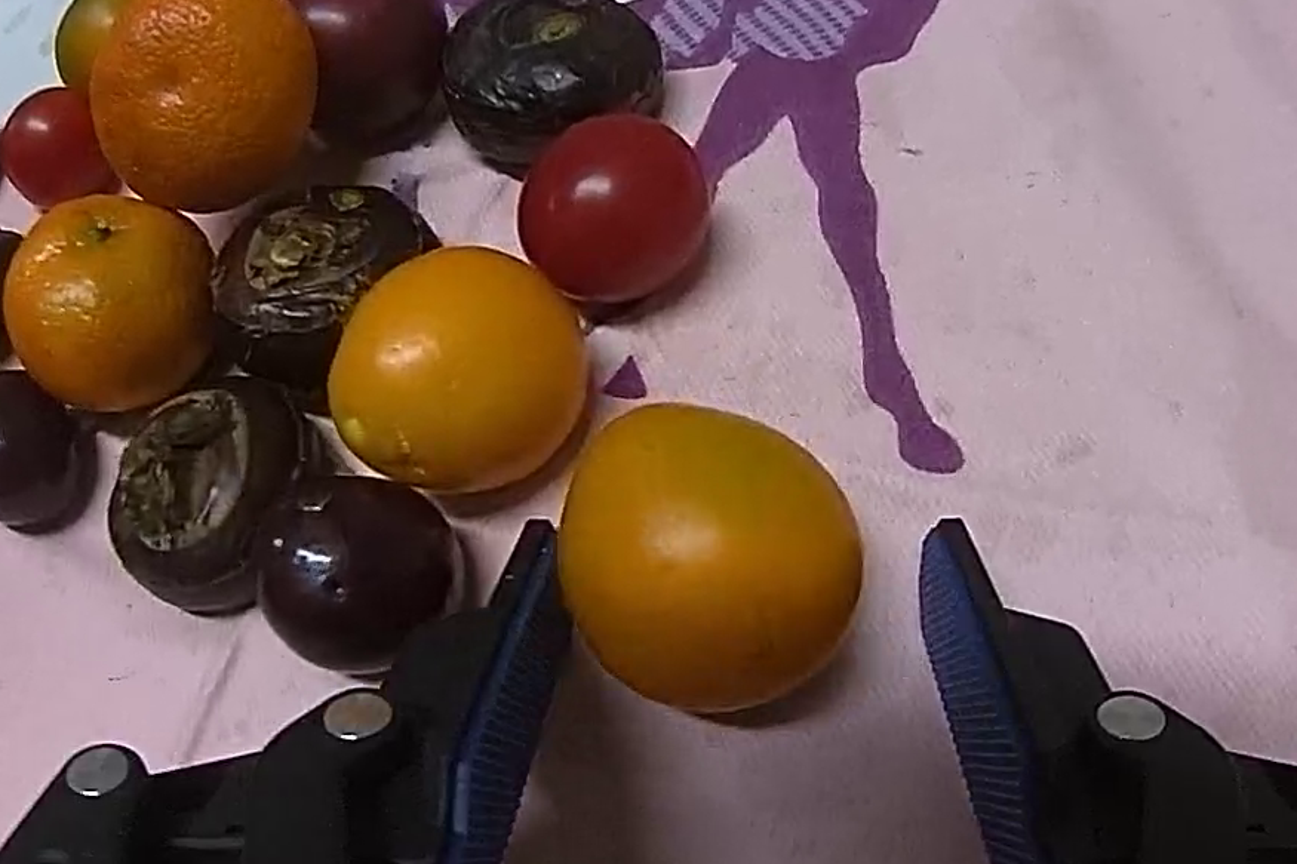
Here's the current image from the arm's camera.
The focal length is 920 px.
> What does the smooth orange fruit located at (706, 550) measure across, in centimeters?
3.7
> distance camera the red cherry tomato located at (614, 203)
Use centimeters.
14.0
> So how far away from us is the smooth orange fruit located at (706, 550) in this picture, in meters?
0.100
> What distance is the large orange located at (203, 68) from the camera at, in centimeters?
12.9
